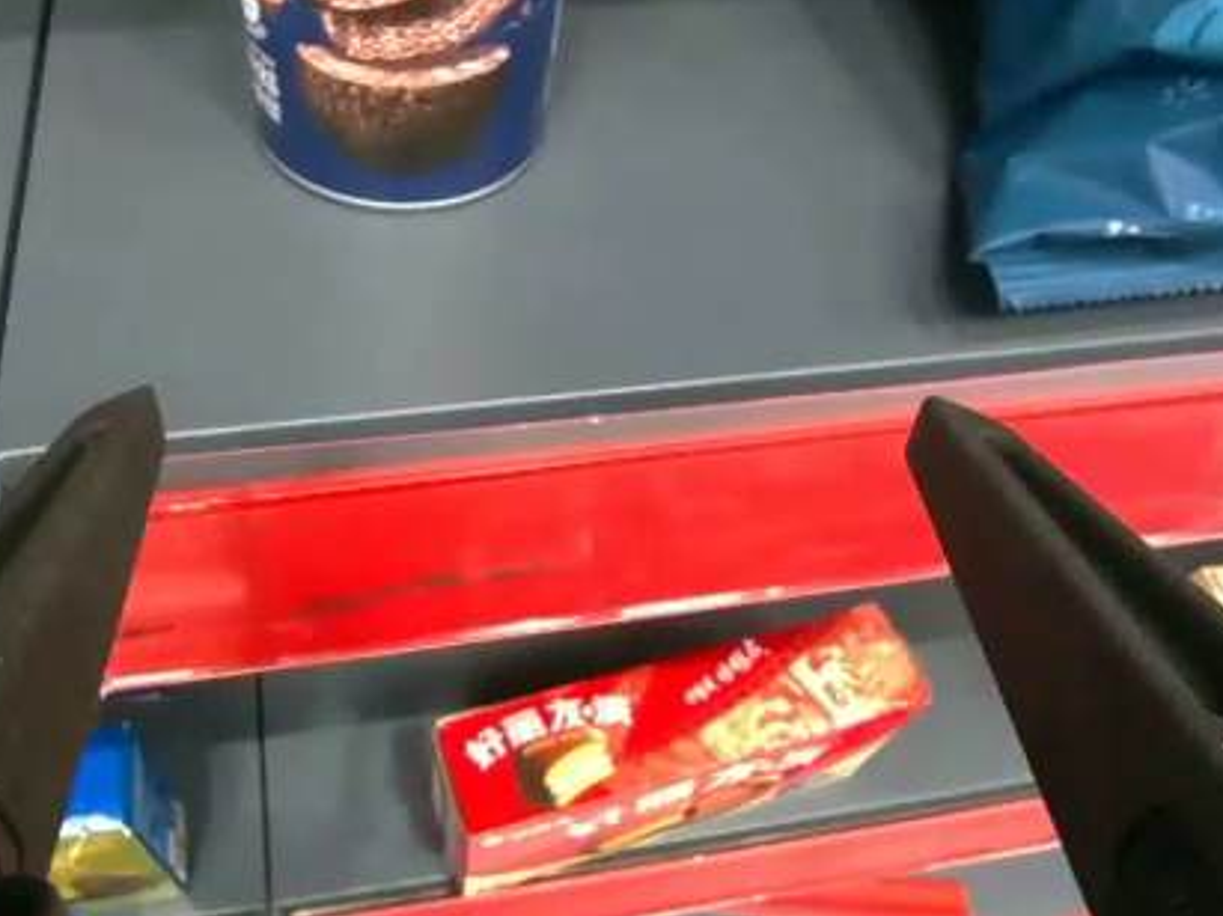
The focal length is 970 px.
length the red box please
Around 23.8 centimetres long.
Which is farther from the spot the photo was taken from, the red box or the blue bag?
That's the red box.
how far is it the red box to the blue can
My estimate is 36.2 centimetres.
